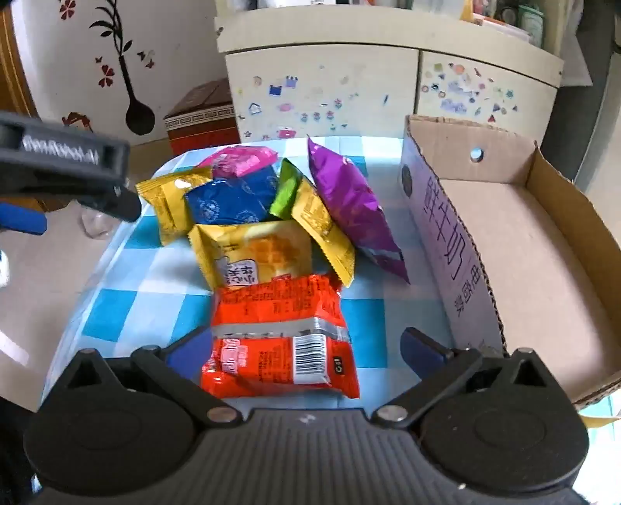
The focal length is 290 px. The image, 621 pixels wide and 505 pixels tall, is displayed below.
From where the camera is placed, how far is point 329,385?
15.2 centimetres

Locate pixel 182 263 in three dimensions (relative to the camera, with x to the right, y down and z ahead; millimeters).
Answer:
(-118, 2, 257)

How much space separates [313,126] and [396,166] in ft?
0.453

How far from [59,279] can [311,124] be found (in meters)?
0.829

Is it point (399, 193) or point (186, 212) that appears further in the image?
point (399, 193)

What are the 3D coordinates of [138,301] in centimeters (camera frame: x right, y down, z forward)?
(-15.4, 3.6, 23.2)

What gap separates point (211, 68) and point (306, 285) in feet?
2.748

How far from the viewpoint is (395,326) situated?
199 millimetres

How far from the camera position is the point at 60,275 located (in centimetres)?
64.6

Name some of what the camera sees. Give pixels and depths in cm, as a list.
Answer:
- yellow packet [255, 253]: 19.5 cm
- open cardboard box [523, 241]: 23.0 cm
- red packet [280, 338]: 16.9 cm

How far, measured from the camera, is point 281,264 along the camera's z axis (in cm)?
20.4

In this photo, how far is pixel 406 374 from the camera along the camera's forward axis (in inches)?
6.87

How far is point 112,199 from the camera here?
0.121m

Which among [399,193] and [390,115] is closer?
[399,193]

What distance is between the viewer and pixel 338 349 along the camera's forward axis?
0.568 feet

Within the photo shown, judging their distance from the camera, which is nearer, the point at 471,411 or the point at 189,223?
the point at 471,411

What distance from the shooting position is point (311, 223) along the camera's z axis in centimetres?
17.9

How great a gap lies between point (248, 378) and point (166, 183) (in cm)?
17.4
